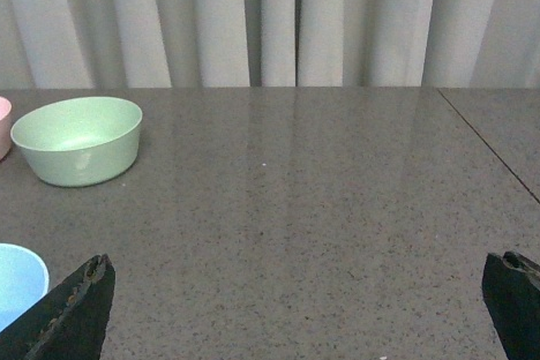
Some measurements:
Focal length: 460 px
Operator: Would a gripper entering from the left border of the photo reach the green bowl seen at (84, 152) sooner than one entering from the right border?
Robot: yes
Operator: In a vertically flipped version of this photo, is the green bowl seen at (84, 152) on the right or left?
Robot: left
